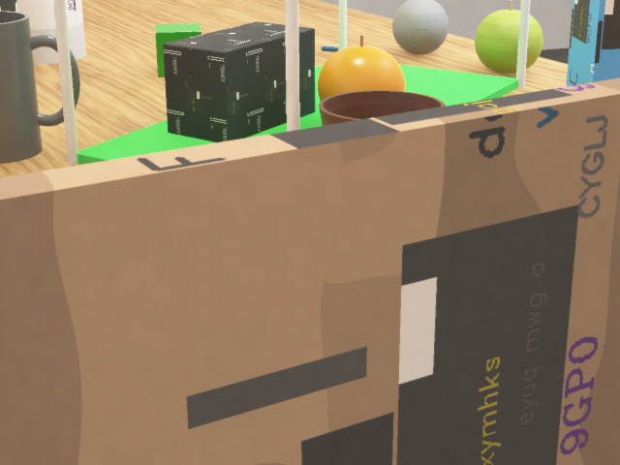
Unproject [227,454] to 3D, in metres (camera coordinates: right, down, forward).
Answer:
(-0.029, 0.077, 0.370)

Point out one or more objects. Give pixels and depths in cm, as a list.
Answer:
- mug [22, 88]: 86.8 cm
- box [234, 81]: 88.3 cm

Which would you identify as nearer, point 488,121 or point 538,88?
point 488,121

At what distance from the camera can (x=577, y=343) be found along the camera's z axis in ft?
1.462

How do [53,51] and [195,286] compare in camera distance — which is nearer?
[195,286]

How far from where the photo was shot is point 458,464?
1.416 ft

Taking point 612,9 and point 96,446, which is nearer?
point 96,446

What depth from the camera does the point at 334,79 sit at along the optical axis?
90.3 centimetres

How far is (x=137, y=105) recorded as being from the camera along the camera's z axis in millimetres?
1055

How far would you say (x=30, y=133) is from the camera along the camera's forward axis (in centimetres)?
88.5

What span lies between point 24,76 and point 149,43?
19.64 inches

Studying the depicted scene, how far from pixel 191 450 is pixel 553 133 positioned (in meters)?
0.177

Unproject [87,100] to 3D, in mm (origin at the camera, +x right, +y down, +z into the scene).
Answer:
(-223, -133, 1075)

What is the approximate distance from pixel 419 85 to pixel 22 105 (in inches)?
16.16

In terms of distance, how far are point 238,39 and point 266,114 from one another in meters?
0.069

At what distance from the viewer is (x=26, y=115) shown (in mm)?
878

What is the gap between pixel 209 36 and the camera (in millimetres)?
928

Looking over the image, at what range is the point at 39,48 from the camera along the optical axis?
1232 millimetres
